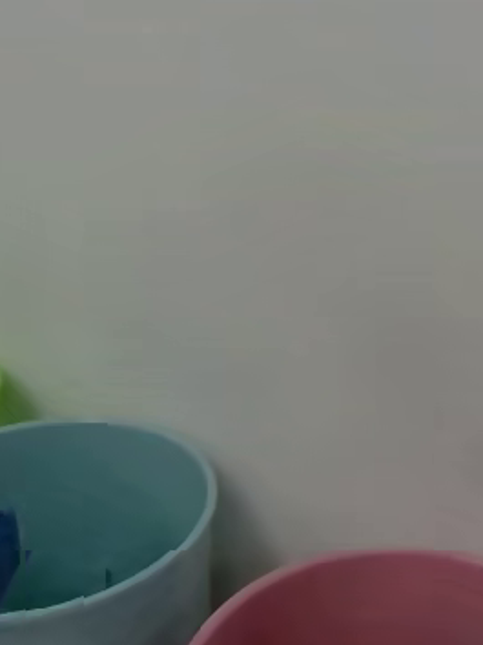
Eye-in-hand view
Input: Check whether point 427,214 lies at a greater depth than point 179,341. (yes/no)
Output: No.
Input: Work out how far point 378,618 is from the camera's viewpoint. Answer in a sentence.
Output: I'd estimate 29.9 cm.
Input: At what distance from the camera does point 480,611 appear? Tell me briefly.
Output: Somewhere near 28.8 cm.
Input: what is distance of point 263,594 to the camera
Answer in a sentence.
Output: The camera is 27.9 cm from point 263,594.
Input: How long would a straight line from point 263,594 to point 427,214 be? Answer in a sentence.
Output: That's roughly 16.4 cm.
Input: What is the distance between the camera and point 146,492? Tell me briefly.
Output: Somewhere near 41.0 cm.
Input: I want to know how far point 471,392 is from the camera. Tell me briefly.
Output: About 29.1 cm from the camera.
